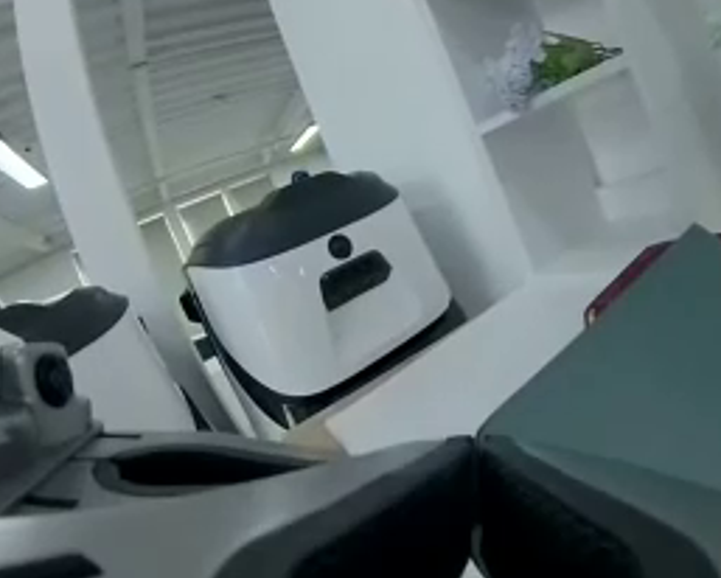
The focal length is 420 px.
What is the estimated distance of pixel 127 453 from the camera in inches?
5.79

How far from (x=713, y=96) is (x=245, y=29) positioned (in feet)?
10.799

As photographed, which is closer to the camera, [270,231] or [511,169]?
[511,169]

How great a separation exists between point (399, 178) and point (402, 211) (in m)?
0.321

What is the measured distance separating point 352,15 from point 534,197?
35.50 inches

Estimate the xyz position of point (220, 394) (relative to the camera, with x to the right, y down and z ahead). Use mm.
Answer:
(-509, 378, 1564)

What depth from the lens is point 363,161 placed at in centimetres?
145.6

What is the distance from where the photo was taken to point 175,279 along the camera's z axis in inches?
217.09

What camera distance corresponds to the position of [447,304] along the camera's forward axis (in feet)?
3.360

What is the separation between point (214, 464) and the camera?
6.06 inches

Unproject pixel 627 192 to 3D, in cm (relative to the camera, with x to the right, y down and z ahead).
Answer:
(45.4, -16.2, 61.6)

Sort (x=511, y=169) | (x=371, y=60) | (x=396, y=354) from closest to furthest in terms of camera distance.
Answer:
(x=511, y=169) → (x=396, y=354) → (x=371, y=60)

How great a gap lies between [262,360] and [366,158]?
82.2cm

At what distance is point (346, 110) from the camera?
140.4cm

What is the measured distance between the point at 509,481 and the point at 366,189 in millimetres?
924

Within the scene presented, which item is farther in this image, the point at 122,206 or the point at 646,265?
the point at 122,206

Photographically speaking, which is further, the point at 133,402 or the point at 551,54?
the point at 133,402

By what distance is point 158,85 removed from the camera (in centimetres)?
319.2

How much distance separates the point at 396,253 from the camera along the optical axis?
973 mm

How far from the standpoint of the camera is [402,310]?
0.965 m

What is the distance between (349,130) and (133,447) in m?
1.431

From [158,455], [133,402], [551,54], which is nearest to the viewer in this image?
[158,455]

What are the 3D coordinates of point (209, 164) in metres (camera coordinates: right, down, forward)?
(-1.808, -1.400, 4.892)
